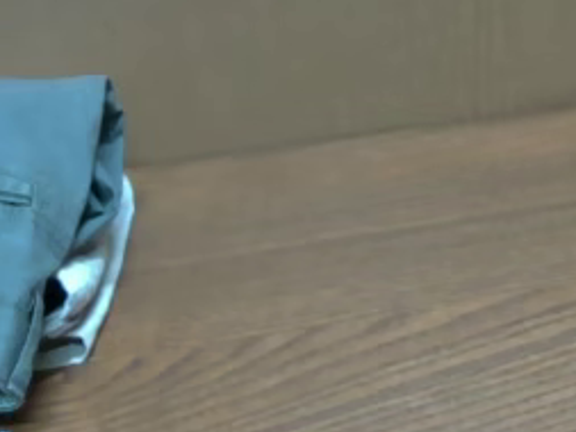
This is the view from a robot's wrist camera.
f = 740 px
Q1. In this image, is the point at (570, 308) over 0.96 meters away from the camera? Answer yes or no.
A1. No

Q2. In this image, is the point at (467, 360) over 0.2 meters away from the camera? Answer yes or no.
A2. Yes

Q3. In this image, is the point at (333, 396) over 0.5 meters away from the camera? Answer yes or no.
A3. No

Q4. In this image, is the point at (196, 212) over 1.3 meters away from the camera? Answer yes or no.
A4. No

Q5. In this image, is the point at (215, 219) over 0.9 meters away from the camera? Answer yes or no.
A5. No

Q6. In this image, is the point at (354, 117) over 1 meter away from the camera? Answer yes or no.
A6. No

